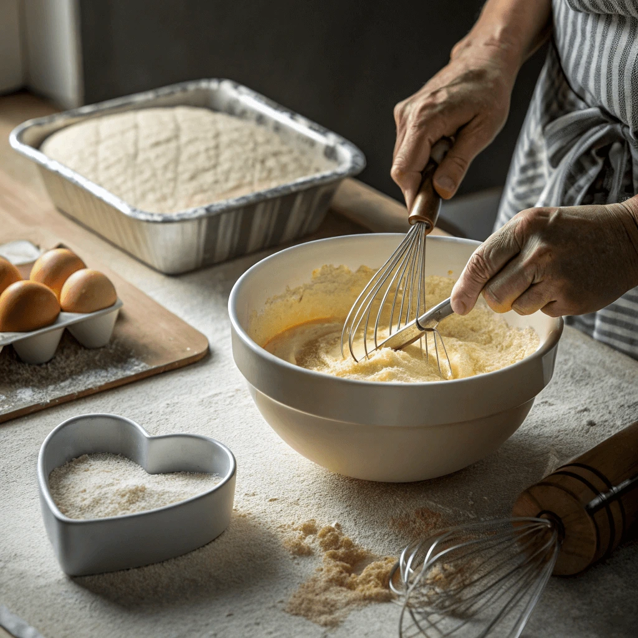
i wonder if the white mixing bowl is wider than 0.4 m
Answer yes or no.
No.
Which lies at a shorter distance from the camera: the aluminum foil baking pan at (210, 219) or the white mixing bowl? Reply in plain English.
Of the aluminum foil baking pan at (210, 219) and the white mixing bowl, the camera is closer to the white mixing bowl.
